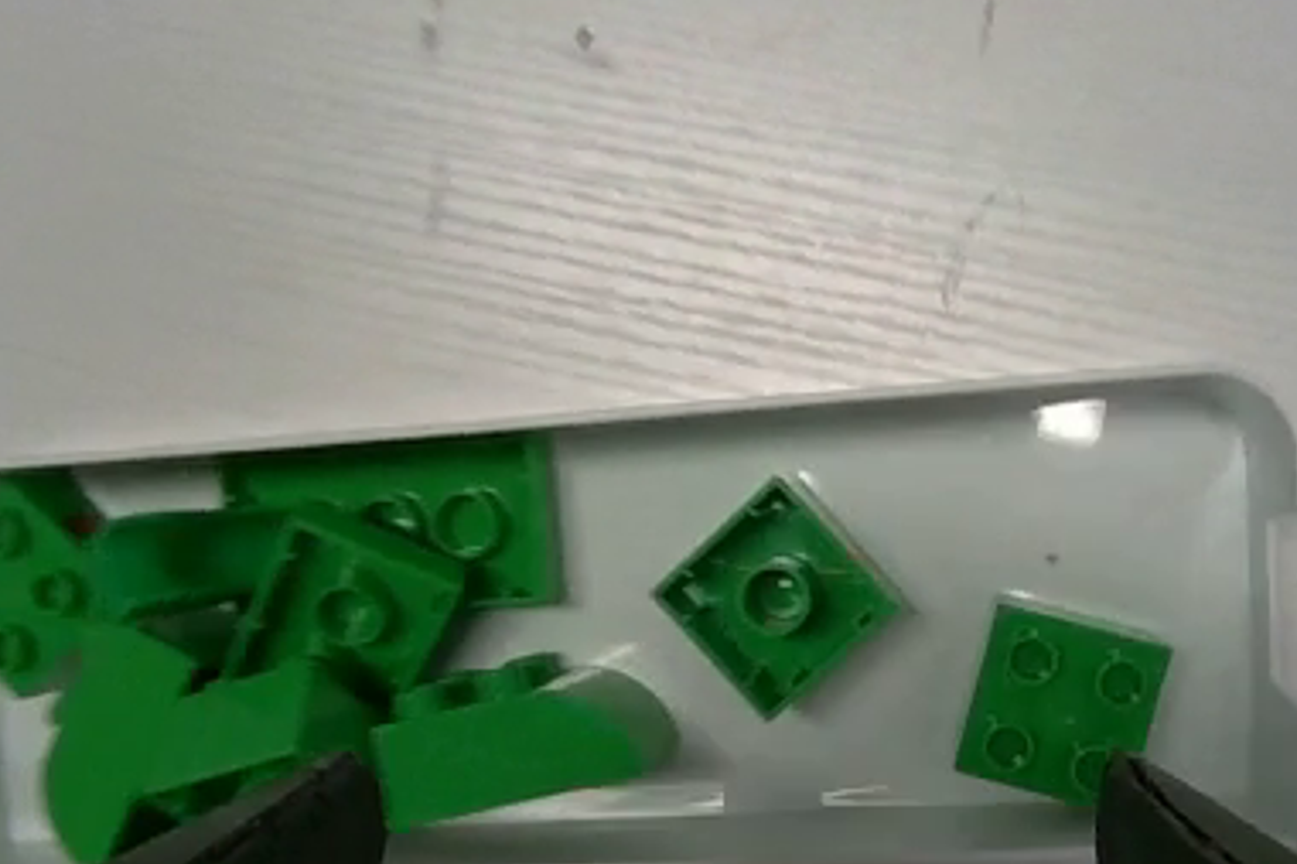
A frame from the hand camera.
Input: Width of the green studded plastic brick at pixel (1070, 684) greater than 8 centimetres?
Output: No.
Input: Across, is the green lego at pixel (773, 595) bigger than 2 centimetres?
Output: Yes.
